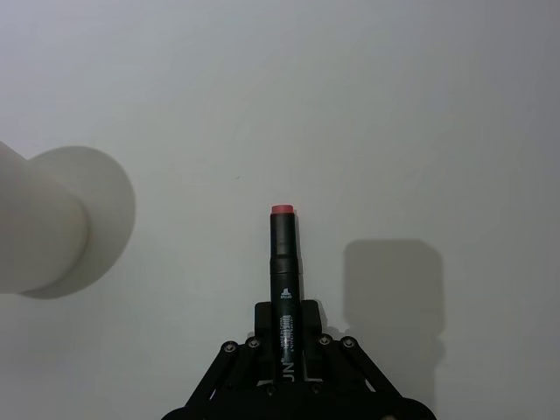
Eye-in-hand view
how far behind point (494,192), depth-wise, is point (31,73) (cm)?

4.4 cm

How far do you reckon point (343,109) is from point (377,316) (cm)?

12.3 cm

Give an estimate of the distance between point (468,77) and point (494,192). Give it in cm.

7.6 cm

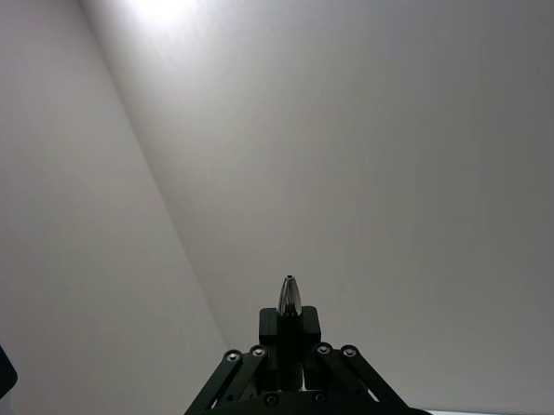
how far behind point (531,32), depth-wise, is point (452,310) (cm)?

13.7 cm

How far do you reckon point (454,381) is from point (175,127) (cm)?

74.6 cm

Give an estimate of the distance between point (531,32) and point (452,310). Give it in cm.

31.8 cm

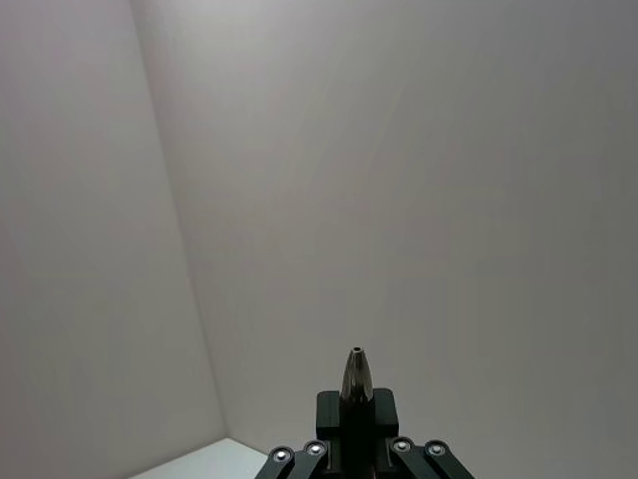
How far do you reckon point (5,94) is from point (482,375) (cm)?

83.7 cm

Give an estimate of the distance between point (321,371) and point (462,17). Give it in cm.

44.2 cm

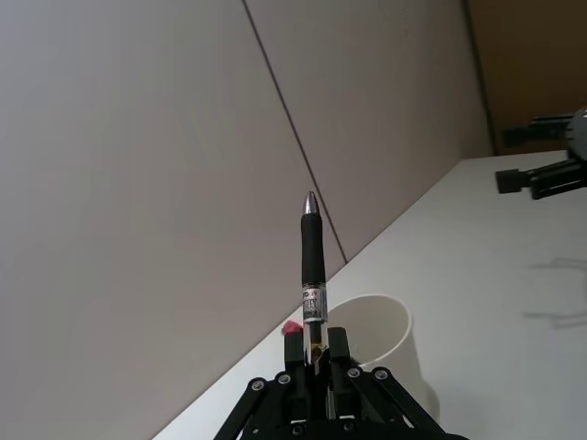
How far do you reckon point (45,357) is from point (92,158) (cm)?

20.6 cm

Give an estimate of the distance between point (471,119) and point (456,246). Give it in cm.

45.3 cm

